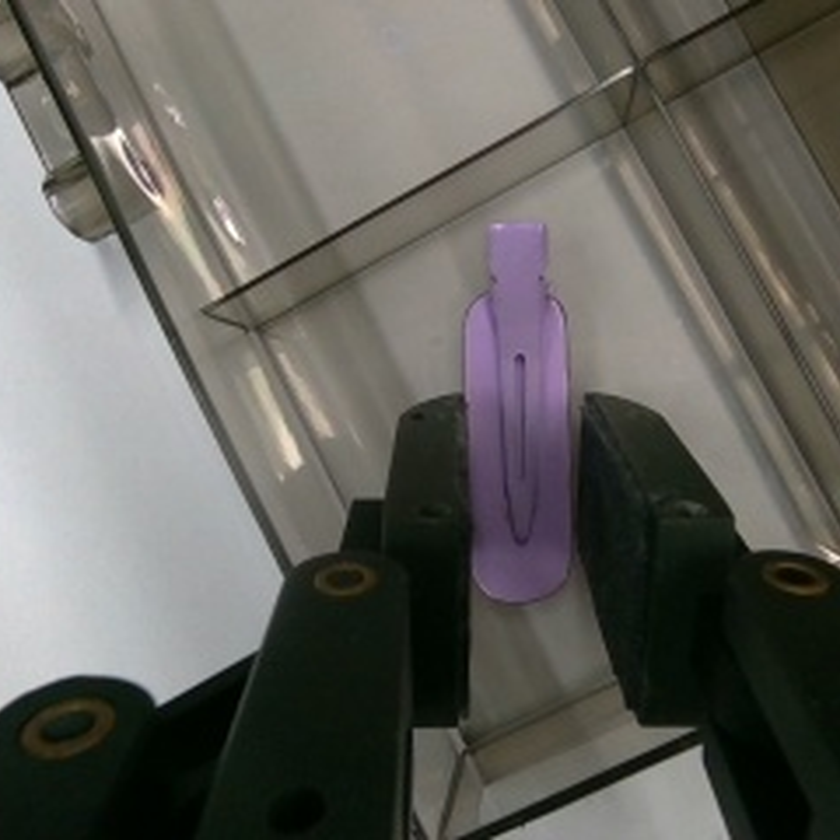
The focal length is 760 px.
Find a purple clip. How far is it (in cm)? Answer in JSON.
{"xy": [512, 320], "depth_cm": 8.9}
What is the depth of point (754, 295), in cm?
11.0
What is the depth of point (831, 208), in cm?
10.9
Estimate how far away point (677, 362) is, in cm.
11.1
